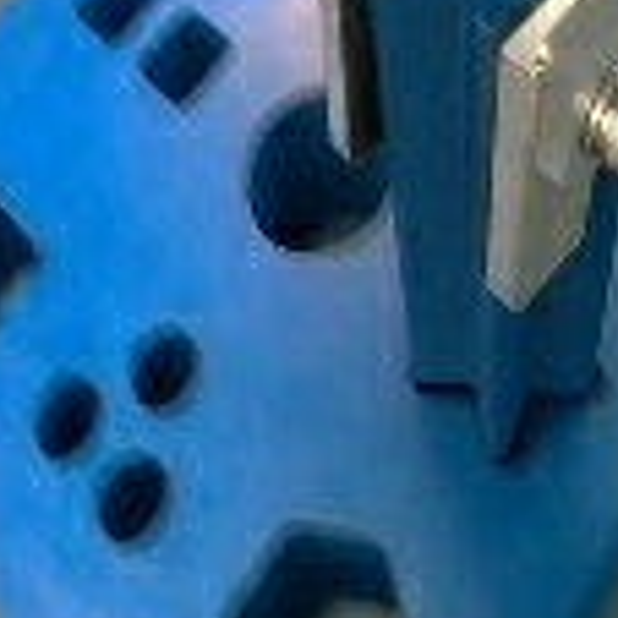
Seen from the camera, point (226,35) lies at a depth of 26.7 cm.
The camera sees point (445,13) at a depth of 13.1 cm.
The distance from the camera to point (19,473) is 22.5 cm.
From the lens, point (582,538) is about 18.8 cm away.
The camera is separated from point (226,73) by 26.2 cm.
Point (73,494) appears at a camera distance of 21.9 cm.
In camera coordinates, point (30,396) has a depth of 23.3 cm.
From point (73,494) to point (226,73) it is 10.3 cm.
